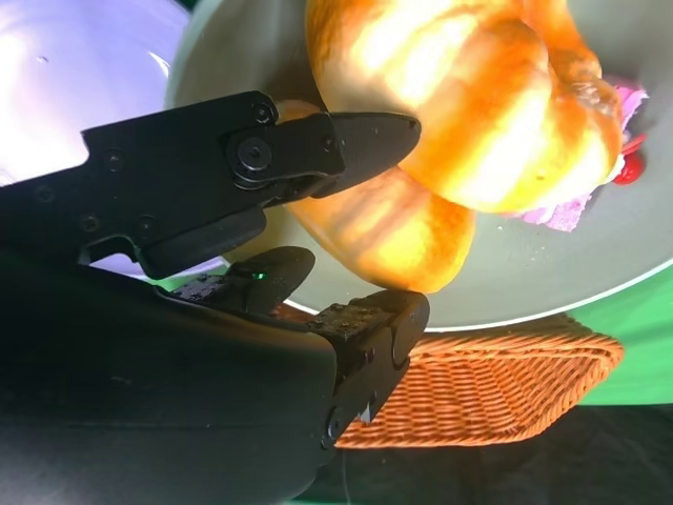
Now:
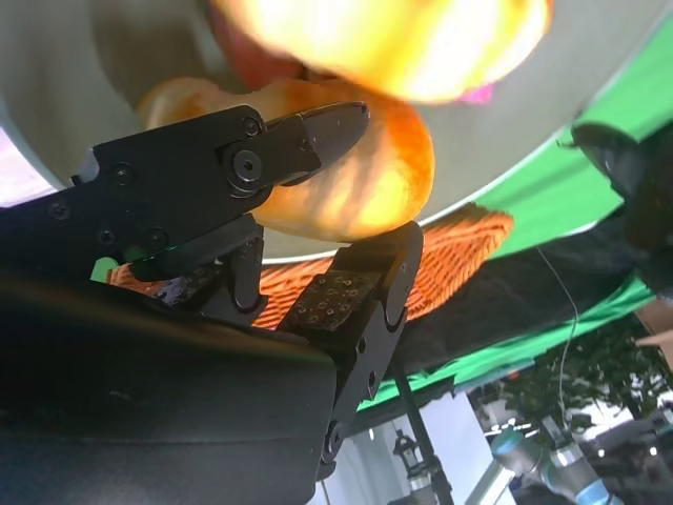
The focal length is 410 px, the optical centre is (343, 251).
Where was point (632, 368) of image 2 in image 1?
out of view
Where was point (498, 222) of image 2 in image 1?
[604, 347]
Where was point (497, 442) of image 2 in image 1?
out of view
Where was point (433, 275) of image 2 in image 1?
[529, 397]
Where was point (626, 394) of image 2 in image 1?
out of view
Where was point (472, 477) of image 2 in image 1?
out of view
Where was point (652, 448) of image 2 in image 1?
out of view
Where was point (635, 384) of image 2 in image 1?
out of view
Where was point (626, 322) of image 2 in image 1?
out of view
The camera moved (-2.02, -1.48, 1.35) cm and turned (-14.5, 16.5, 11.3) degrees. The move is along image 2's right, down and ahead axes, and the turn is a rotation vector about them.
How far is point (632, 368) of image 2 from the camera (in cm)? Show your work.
Same point in image 1: out of view, so can't triangulate
Depth by eye ≈ 374.3 cm
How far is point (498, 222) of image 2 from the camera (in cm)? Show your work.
Same point in image 1: (604, 347)
Lens distortion: small
With the camera's turn undone = (604, 347) rotated by (14.5, -16.5, -11.3) degrees = (461, 201)
Disparity in x = 461 - 498 = -37 px
Pixels from centre = 461 - 343 = 118 px
Depth = (focal length × move right - pixels from centre × move ahead) / disparity = (410 × (-2.02) - 118 × 1.35) / (-37) = (-828.2 - 159.3) / (-37) = -987.5 / (-37) = 26.7 cm
